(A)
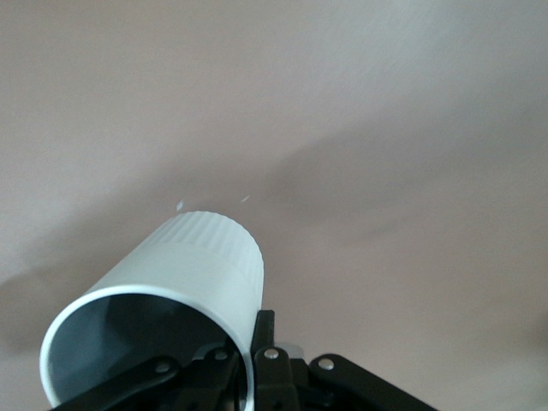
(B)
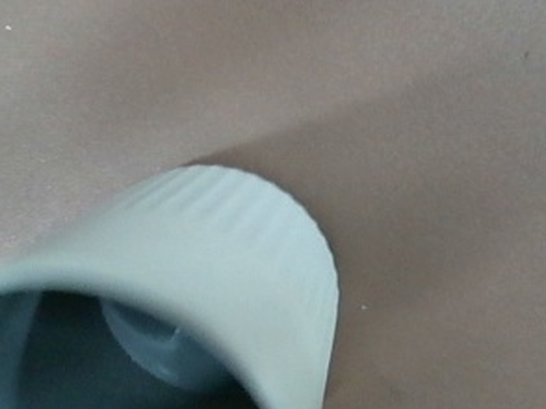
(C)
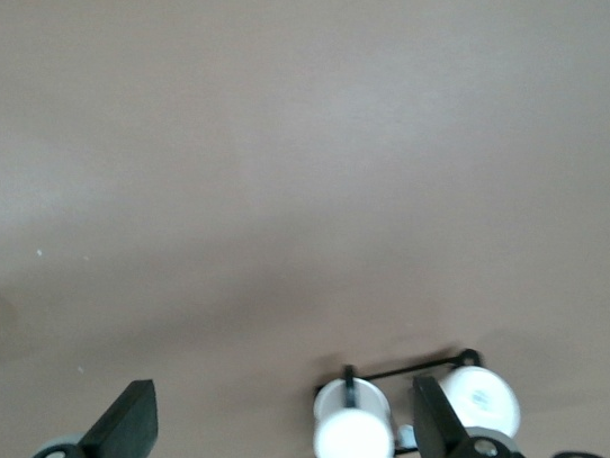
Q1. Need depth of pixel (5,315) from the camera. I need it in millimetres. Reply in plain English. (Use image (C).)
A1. Pixel (5,315) sits 663 mm from the camera.

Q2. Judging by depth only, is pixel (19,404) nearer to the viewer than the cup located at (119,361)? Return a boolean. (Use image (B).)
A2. True

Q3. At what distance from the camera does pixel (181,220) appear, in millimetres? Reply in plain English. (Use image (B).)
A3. Pixel (181,220) has a depth from the camera of 165 mm.

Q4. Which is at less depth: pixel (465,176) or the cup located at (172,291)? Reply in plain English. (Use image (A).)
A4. Between pixel (465,176) and the cup located at (172,291), the one that comes first in depth is the cup located at (172,291).

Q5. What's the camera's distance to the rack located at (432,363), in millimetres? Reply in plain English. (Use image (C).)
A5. Relative to the camera, the rack located at (432,363) sits at a depth of 640 mm.

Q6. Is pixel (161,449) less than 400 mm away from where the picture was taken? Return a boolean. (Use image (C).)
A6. False

